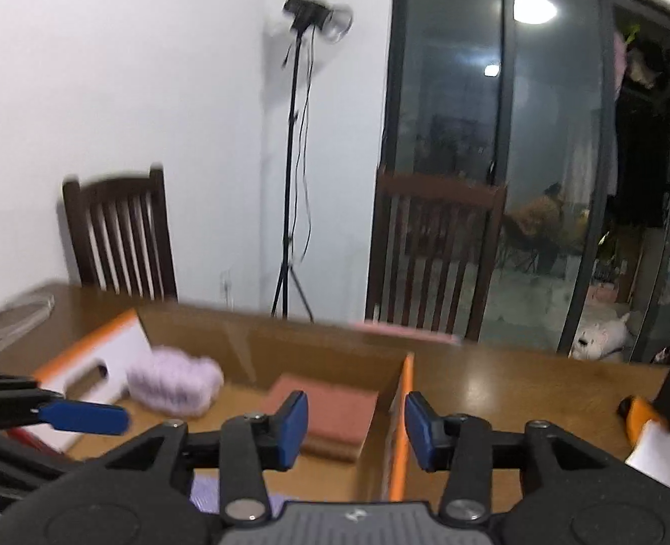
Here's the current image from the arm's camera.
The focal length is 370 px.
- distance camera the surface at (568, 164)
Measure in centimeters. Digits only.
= 160.4
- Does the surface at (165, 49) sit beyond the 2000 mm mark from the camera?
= no
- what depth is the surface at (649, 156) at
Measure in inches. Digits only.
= 75.3
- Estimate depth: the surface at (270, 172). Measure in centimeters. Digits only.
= 183.9
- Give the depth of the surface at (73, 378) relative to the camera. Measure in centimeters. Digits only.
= 29.2
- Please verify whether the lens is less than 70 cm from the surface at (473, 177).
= no
